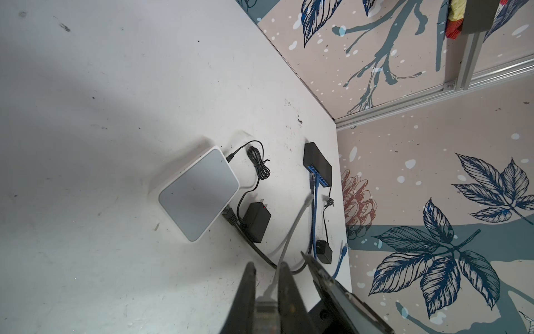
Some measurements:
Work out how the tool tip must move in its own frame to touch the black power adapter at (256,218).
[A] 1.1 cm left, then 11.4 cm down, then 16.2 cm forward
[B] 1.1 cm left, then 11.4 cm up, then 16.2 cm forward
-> [A] 1.1 cm left, then 11.4 cm down, then 16.2 cm forward
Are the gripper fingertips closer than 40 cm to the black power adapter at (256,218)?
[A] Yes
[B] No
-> [A] Yes
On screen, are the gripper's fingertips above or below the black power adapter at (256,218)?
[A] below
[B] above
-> [A] below
